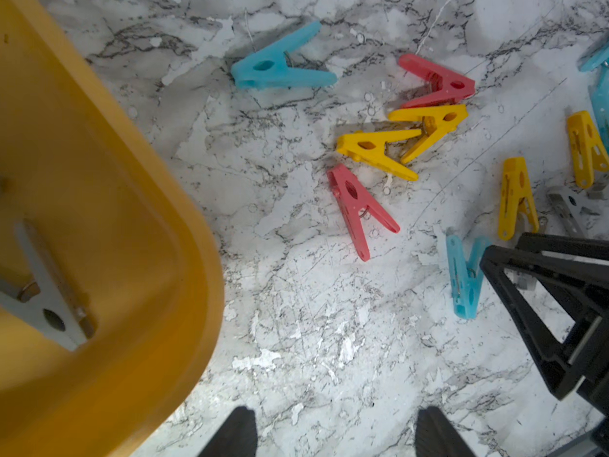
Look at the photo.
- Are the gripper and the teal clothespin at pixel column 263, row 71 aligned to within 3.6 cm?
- No.
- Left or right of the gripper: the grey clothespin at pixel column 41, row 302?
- Left.
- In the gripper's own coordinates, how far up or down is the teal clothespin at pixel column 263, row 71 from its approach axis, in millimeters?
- 82 mm up.
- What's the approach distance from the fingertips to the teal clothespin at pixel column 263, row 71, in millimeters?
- 117 mm.
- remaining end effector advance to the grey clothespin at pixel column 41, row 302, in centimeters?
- 4.8 cm.
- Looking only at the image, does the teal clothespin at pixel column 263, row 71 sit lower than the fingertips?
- No.
